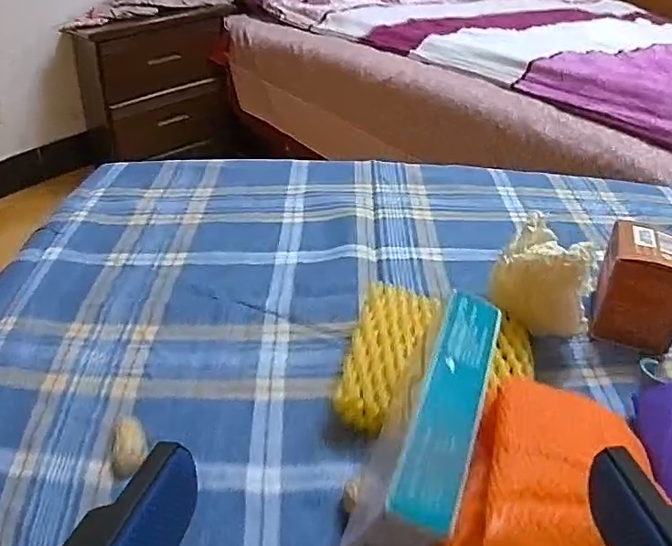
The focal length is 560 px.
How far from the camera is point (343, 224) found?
1.171ft

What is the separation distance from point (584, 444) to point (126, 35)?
1.61 m

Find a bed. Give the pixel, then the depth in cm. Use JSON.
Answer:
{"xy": [586, 59], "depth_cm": 96.8}

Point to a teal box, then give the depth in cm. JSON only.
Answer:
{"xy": [444, 425], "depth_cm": 15.1}

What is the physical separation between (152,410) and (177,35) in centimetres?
154.4

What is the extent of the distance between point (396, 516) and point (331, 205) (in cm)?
27.2

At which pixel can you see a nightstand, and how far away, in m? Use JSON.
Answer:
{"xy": [156, 87], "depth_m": 1.552}

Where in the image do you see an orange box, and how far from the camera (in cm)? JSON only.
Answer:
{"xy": [643, 283], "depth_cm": 23.9}

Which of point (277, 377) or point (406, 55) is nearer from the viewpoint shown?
point (277, 377)

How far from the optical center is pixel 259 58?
1491mm

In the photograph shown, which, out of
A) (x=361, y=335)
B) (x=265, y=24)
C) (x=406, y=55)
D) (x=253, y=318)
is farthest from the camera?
(x=265, y=24)

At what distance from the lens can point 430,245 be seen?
0.34 m

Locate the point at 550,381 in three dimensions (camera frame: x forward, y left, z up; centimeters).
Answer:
(24.2, -9.8, -5.0)

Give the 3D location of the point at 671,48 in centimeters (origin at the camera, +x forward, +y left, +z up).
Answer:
(132.7, -95.2, 67.2)

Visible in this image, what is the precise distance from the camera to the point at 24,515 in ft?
0.60

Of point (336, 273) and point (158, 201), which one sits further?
point (158, 201)

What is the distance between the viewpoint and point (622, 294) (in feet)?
0.81

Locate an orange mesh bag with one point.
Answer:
(531, 498)

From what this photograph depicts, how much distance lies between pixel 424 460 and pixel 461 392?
2.7 cm

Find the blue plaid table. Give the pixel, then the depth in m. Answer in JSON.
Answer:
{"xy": [220, 334], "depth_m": 0.273}

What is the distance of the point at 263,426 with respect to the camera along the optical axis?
225 millimetres

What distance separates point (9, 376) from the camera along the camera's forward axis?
0.800 feet

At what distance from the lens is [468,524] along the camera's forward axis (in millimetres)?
136
